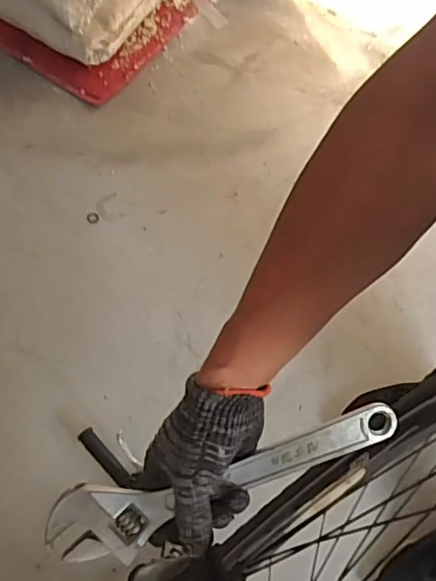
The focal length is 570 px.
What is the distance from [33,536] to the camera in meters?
1.045

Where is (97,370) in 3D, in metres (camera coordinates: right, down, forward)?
(-0.244, 0.163, 1.145)

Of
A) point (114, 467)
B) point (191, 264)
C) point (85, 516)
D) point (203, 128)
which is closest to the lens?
point (85, 516)

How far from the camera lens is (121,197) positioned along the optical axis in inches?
50.47

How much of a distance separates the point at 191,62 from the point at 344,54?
377 mm

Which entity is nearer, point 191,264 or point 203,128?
point 191,264

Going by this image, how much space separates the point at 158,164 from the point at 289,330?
1002 millimetres

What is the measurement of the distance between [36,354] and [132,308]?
217 millimetres

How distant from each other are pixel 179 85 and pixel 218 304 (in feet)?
1.862

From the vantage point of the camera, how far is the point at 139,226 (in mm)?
1271

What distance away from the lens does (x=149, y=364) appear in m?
1.147

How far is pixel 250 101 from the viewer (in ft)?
4.563

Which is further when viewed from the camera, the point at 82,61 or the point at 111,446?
the point at 82,61

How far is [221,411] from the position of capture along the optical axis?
40.3 cm

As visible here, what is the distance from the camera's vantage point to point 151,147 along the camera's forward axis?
1323 millimetres

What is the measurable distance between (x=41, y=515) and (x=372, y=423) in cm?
80.4

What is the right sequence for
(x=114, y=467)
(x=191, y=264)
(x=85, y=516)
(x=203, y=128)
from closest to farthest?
(x=85, y=516) → (x=114, y=467) → (x=191, y=264) → (x=203, y=128)

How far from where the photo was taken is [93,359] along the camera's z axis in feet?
3.788

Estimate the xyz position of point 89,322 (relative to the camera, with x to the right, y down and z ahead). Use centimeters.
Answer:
(-26.9, 6.7, 118.6)

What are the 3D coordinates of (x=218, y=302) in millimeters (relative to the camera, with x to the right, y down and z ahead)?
(0, 25, 1201)

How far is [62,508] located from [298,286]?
254 millimetres

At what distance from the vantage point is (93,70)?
53.56 inches
